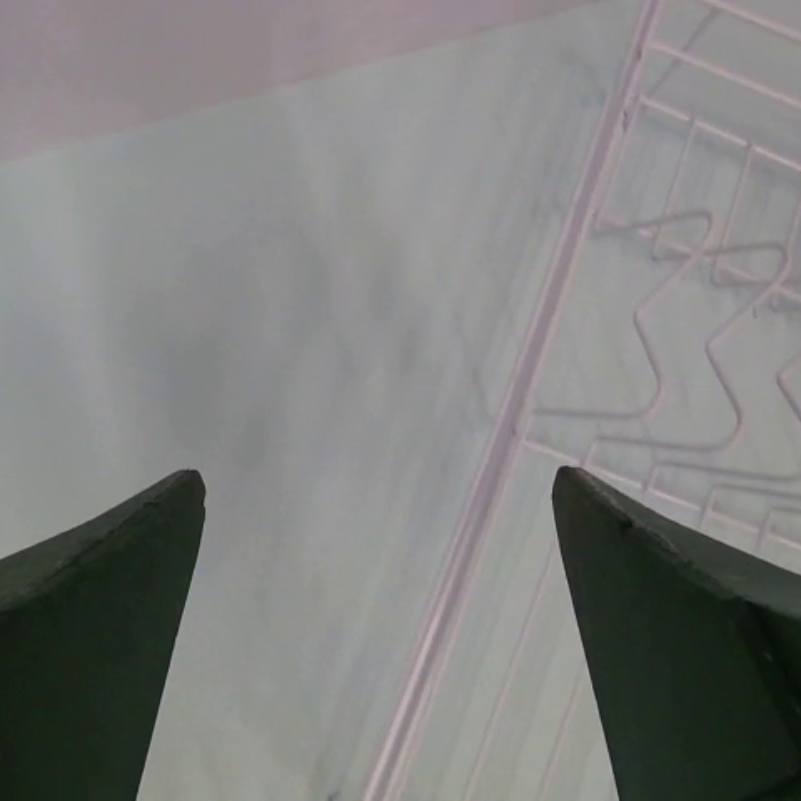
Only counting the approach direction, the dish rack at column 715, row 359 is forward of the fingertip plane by 12.7 cm.
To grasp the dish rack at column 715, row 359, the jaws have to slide right.
